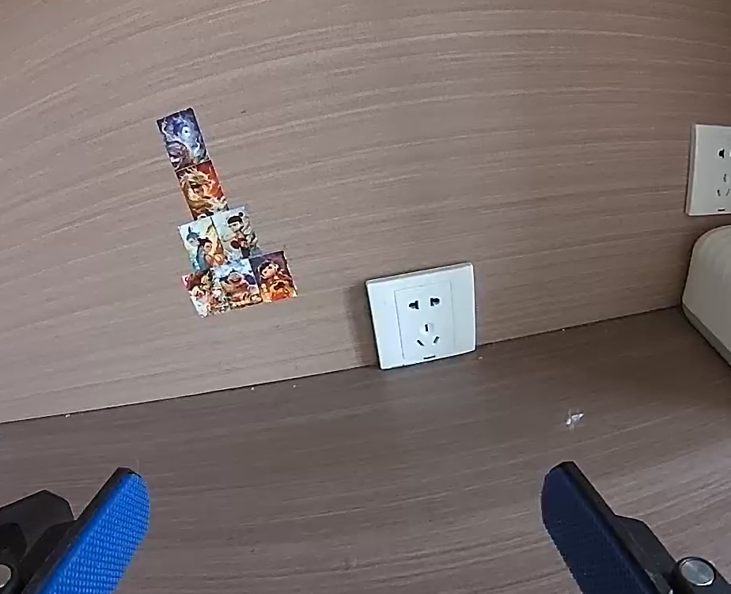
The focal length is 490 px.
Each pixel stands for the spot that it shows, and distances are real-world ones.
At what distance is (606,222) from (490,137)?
129mm

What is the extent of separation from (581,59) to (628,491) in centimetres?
30.4

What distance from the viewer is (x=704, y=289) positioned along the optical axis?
1.188 feet

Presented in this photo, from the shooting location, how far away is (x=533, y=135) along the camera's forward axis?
332 millimetres

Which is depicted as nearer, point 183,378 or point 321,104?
point 321,104

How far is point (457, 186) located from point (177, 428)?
30.5 cm

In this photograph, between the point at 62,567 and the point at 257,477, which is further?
the point at 257,477

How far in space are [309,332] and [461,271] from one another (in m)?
0.134

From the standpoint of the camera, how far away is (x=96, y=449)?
1.232 feet

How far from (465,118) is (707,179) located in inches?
9.34

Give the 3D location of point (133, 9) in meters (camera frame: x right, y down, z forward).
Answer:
(-0.153, -0.199, 0.260)

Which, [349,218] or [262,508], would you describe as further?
[349,218]

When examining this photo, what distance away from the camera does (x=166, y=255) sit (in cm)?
35.5

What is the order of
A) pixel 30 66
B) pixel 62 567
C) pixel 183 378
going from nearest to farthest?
pixel 62 567, pixel 30 66, pixel 183 378

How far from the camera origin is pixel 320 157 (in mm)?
330

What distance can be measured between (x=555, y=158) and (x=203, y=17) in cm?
27.1

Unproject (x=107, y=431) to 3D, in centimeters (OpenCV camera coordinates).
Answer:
(-24.2, 12.2, 39.6)

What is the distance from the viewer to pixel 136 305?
37.4cm

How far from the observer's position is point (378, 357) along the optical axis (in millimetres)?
413

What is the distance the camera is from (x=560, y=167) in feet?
1.133

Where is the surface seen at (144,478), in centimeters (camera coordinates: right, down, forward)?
(-17.7, 14.3, 34.0)

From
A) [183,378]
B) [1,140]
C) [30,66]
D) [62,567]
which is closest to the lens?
[62,567]

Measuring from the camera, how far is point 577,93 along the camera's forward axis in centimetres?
31.6
